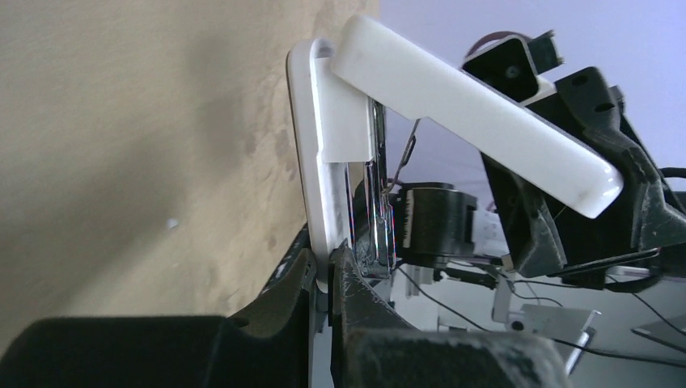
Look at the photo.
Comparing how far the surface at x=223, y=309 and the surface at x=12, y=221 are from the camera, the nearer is the surface at x=12, y=221.
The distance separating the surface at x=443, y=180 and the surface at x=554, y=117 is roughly 20 inches.
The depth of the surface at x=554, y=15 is 20 inches.
